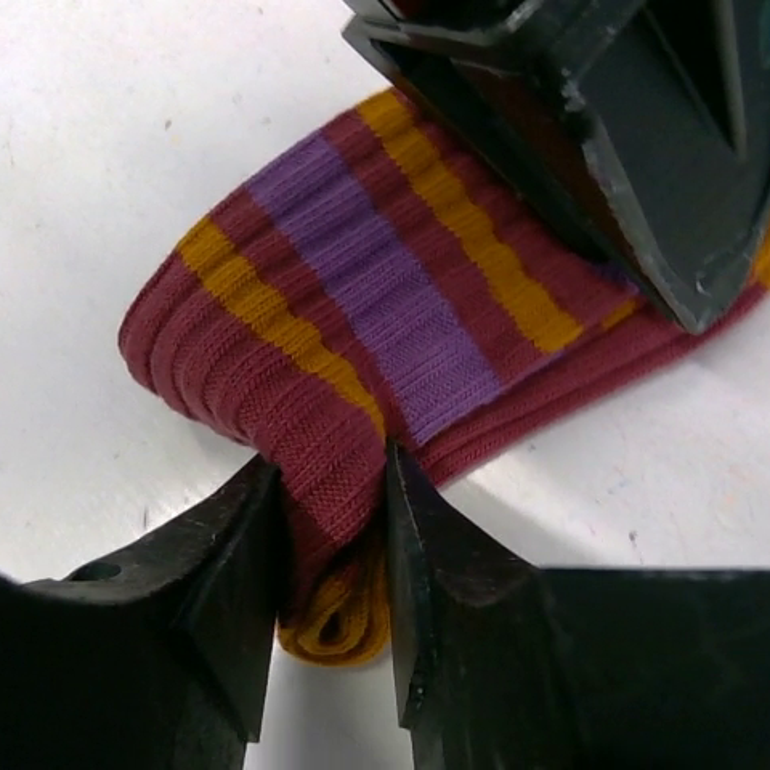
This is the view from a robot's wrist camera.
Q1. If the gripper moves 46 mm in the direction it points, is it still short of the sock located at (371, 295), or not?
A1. no

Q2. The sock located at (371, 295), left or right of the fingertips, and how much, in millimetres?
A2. 8 to the right

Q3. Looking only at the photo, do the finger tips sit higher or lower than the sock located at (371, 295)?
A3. lower

